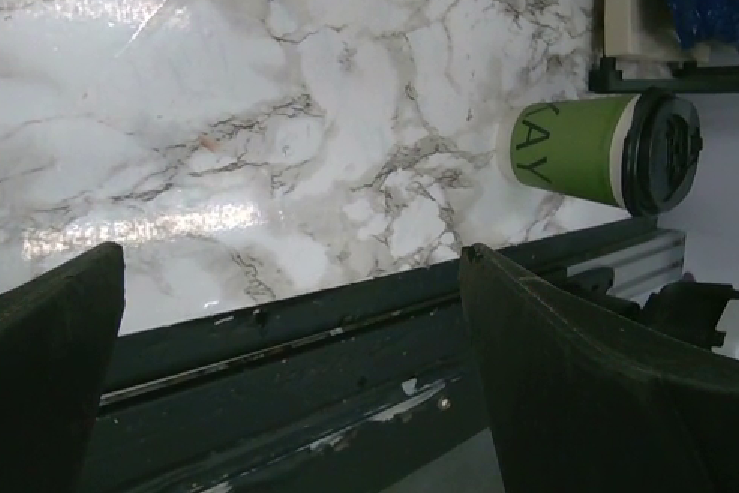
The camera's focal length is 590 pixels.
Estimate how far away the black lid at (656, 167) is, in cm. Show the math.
True size ≈ 8.1 cm
Opposite edges: (645, 214), (675, 96)
Size in the image = √((675 - 645)² + (214 - 96)²) = 122 px
Distance from the camera = focal length · true size / size in the image = 590 · 8.1 / 122 = 39.2 cm
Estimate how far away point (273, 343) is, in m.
0.350
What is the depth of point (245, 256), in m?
0.322
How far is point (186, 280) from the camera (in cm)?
30.0
